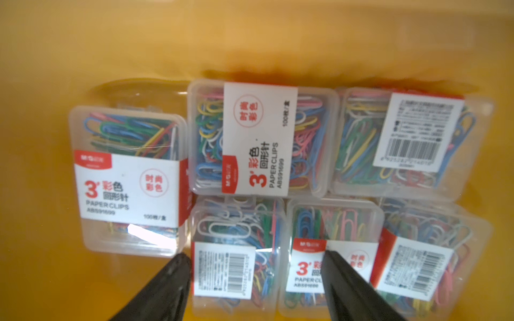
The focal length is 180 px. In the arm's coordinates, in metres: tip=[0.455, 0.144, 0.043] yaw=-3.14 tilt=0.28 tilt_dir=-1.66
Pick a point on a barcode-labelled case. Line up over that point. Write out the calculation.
Barcode-labelled case: pixel (222, 272)
Going straight down, the gripper lands at: (257, 261)
Offset right in the picture ≈ -0.018 m
Offset up in the picture ≈ -0.004 m
Picture right, in the arm's axes = (cos(yaw), sin(yaw)) = (cos(-3.14), sin(-3.14)) = (-1.000, -0.002)
Picture up, in the arm's axes = (-sin(yaw), cos(yaw)) = (0.002, -1.000)
Move = offset right × picture right + offset up × picture up = -0.018 × (-1.000, -0.002) + (-0.004) × (0.002, -1.000) = (0.018, 0.004) m
Target = tip + move = (0.455, 0.144) + (0.018, 0.004) = (0.473, 0.148) m
Length of the move = √(0.018² + 0.004²) = 0.018 m
Already lined up (within 0.02 m)? 0.018 < 0.02, so yes
